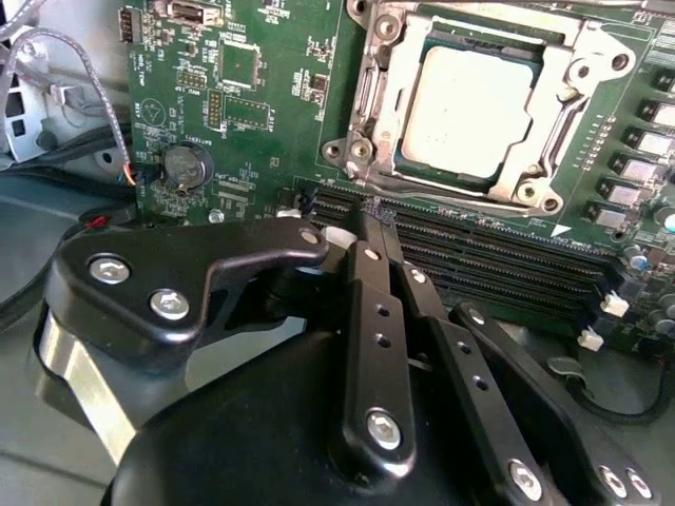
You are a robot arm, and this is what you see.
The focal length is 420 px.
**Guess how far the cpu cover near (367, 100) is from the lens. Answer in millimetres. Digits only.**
162

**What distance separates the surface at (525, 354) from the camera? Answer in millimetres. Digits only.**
110

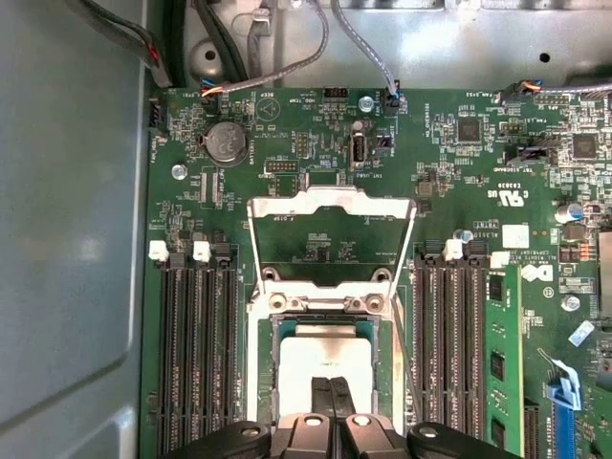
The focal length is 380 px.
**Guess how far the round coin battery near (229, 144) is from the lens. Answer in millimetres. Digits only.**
186

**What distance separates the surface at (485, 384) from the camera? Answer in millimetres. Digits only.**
178

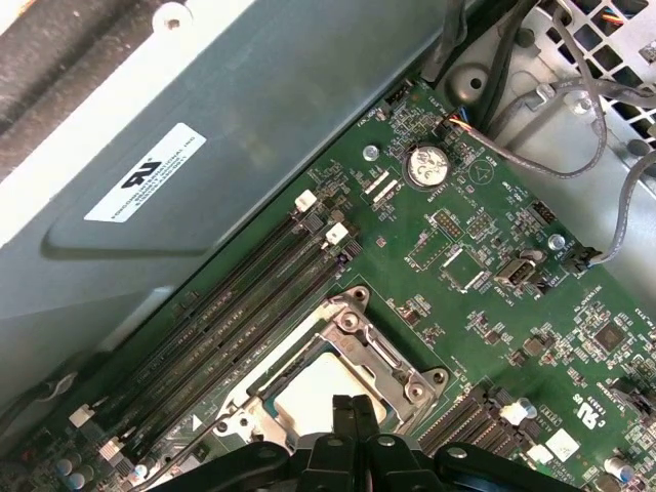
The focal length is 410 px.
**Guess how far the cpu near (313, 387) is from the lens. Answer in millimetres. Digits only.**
190

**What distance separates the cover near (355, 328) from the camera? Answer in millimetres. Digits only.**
192

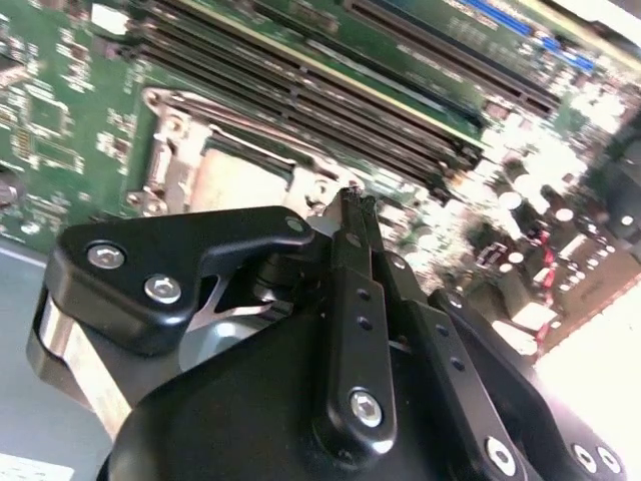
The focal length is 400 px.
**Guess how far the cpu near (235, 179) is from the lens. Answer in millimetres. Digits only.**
180

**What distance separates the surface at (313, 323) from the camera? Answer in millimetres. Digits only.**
86

